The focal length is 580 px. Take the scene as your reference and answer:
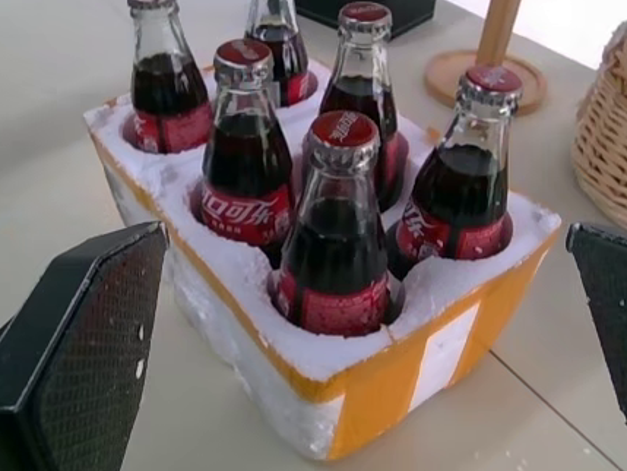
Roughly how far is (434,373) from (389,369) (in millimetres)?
52

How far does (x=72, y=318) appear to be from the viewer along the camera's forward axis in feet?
0.218

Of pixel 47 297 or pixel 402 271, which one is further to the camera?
pixel 402 271

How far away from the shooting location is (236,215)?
0.287 metres

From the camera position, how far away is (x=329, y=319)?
0.249 metres

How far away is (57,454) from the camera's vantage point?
6.1 centimetres

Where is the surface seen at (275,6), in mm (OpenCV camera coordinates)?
(-24, -146, 360)

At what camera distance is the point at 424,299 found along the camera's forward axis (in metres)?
0.260

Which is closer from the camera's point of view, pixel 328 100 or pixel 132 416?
pixel 132 416

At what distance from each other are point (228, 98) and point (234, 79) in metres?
0.011

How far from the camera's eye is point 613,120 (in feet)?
1.391

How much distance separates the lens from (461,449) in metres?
0.324

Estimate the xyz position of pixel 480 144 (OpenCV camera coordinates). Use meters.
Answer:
(0.075, -0.041, 0.262)

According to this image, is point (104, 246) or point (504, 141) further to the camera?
point (504, 141)

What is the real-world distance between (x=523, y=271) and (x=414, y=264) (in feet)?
0.173

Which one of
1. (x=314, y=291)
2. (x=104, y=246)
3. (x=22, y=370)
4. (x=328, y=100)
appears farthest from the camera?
(x=328, y=100)

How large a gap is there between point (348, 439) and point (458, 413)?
3.32 inches

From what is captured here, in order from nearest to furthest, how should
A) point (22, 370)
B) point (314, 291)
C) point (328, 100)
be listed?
point (22, 370), point (314, 291), point (328, 100)

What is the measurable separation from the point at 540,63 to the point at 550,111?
10.4cm

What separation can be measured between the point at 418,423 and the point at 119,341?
0.283m

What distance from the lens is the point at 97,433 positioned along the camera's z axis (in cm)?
7.0

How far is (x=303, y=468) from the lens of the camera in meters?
0.310

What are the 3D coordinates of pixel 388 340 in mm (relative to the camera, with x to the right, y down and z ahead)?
(31, 43, 244)
